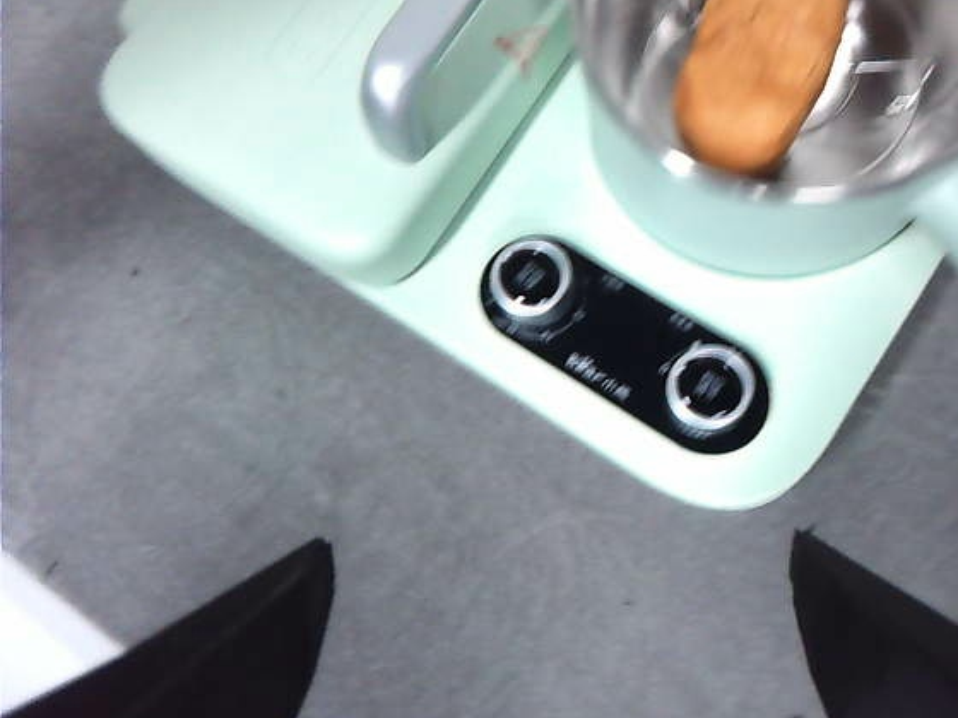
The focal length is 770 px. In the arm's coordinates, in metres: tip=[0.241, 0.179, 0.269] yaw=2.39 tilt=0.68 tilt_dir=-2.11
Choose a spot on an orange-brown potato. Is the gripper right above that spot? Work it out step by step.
Orange-brown potato: at (758, 57)
Going straight down, the gripper lands at: (646, 593)
Offset right in the image ~ 0.047 m
Offset up in the image ~ 0.166 m
Image right, in the arm's axes = (cos(yaw), sin(yaw)) = (cos(2.39), sin(2.39)) = (-0.731, 0.683)
Image up, in the arm's axes = (-sin(yaw), cos(yaw)) = (-0.683, -0.731)
Move = offset right * image right + offset up * image up = 0.047 * (-0.731, 0.683) + 0.166 * (-0.683, -0.731) = (-0.148, -0.089) m
Target = tip + move = (0.241, 0.179) + (-0.148, -0.089) = (0.093, 0.090) m
Length of the move = sqrt((-0.148)**2 + (-0.089)**2) = 0.173 m
Lined up (within 0.02 m)? 0.173 >= 0.02, so no
